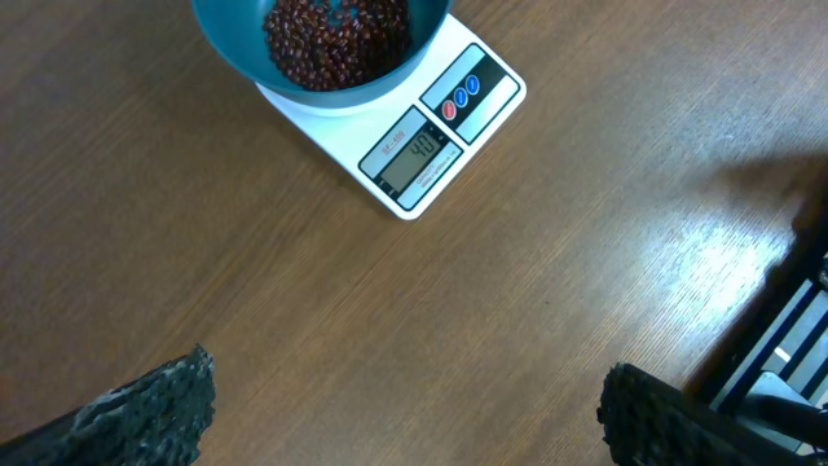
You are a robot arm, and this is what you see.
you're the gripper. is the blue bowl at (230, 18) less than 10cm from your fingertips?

no

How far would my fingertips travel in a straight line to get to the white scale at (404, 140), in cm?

about 26.1cm

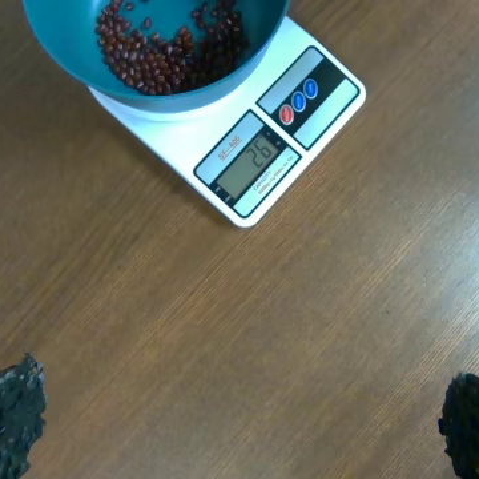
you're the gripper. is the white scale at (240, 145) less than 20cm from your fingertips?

no

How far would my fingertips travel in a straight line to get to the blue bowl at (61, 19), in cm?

about 29.5cm

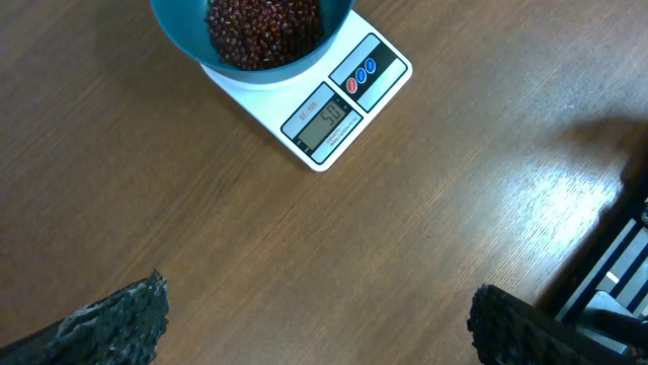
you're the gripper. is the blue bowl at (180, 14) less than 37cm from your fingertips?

yes

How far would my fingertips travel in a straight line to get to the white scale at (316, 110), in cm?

about 26.1cm

